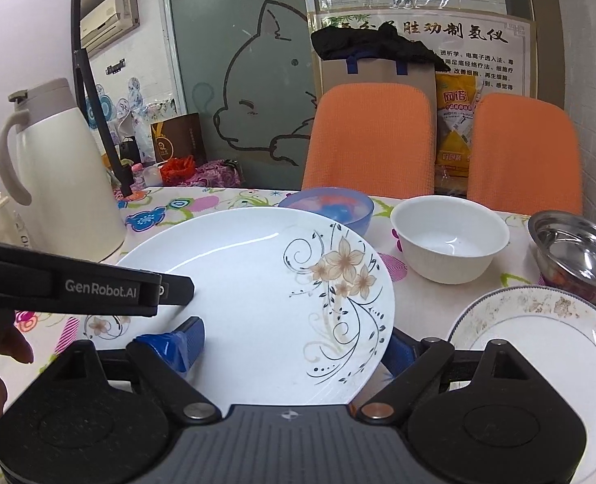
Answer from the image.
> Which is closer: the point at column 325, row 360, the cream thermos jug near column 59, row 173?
The point at column 325, row 360.
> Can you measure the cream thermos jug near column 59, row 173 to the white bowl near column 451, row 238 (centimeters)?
45.3 cm.
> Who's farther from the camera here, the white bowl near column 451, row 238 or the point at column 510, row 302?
The white bowl near column 451, row 238.
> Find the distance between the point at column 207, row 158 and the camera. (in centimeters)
170.8 cm.
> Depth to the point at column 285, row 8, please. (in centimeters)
108.8 cm.
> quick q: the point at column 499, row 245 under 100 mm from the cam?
No.
